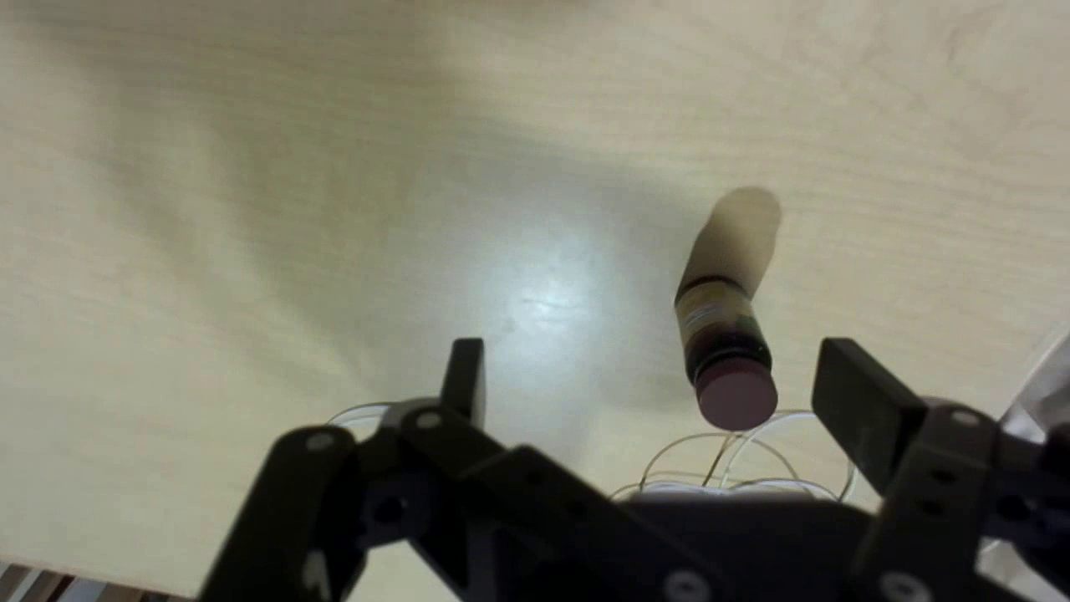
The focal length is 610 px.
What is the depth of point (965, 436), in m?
0.112
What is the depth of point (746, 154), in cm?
34.8
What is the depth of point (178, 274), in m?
0.420
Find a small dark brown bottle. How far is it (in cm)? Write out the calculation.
Position in the image: (726, 349)
Opposite edges: (685, 366), (764, 340)
Apparent size = √((764 − 685)² + (366 − 340)²) = 83 px
Physical size ≈ 4.4 cm
Distance = focal length × physical size ÷ apparent size = 610 × 4.4 ÷ 83 = 32.3 cm
